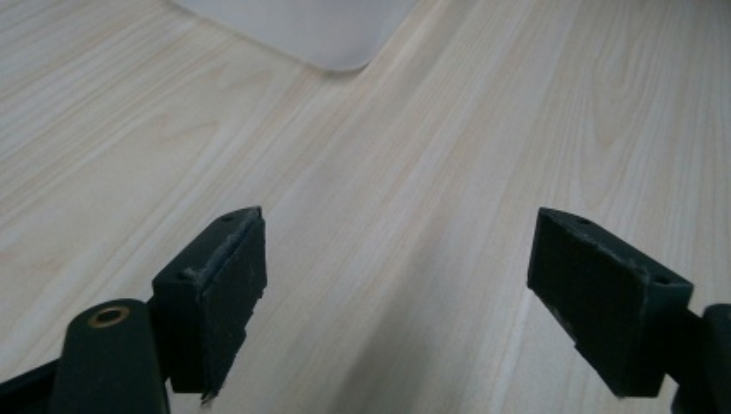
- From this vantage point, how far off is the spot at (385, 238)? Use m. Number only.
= 0.15
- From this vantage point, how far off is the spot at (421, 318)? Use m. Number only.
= 0.14
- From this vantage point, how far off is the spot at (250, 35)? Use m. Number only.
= 0.20
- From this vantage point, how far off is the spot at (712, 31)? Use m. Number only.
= 0.26
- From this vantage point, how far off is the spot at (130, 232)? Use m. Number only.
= 0.14
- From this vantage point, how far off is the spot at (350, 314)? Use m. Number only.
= 0.14
